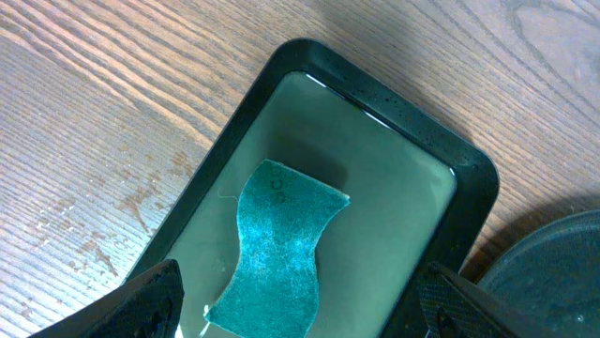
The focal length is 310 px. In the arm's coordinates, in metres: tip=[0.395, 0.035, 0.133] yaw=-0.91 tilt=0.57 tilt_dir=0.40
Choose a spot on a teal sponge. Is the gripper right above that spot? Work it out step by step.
Teal sponge: at (281, 253)
Going straight down, the gripper lands at: (274, 235)
Gap right in the picture ≈ 0.004 m
Gap up in the picture ≈ -0.012 m
Picture right, in the arm's axes = (cos(yaw), sin(yaw)) = (cos(-0.91), sin(-0.91)) = (0.614, -0.790)
Picture up, in the arm's axes = (-sin(yaw), cos(yaw)) = (0.790, 0.614)
Move = gap right × picture right + gap up × picture up = 0.004 × (0.614, -0.790) + (-0.012) × (0.790, 0.614) = (-0.007, -0.011) m
New position = tip + move = (0.395, 0.035) + (-0.007, -0.011) = (0.388, 0.024) m
Distance to move = √((-0.007)² + (-0.011)²) = 0.013 m
Lined up (within 0.02 m)? 0.013 < 0.02, so yes
